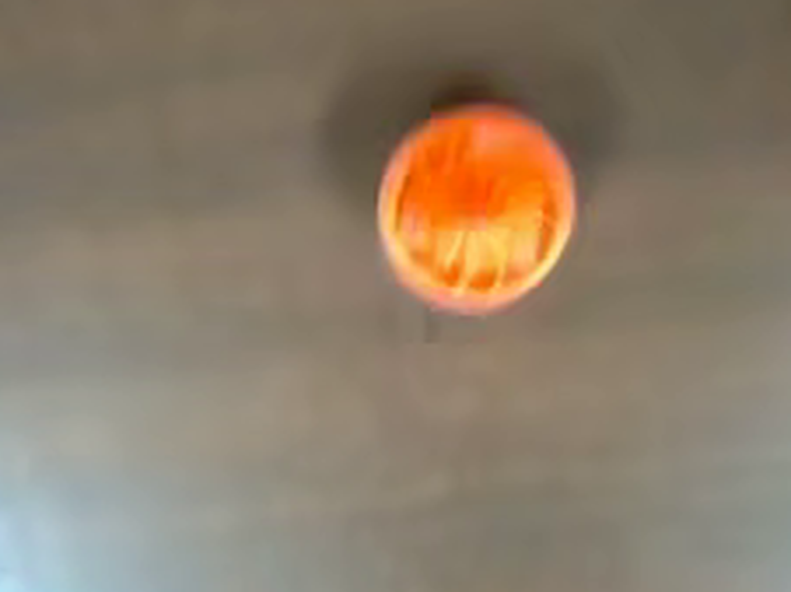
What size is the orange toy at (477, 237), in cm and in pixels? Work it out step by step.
Real span: about 5.4 cm
Endpoints: (477, 106), (477, 313)
Apparent span = 313 - 106 = 207 px
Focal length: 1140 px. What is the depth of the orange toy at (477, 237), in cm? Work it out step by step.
Distance from the camera = focal length * real span / apparent span = 1140 * 5.4 / 207 = 29.7 cm
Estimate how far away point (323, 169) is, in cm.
31.0
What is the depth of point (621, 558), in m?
0.353
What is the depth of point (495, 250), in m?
0.290
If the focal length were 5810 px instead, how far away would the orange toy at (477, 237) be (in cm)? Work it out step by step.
Distance from the camera = focal length * real span / apparent span = 5810 * 5.4 / 207 = 151.6 cm
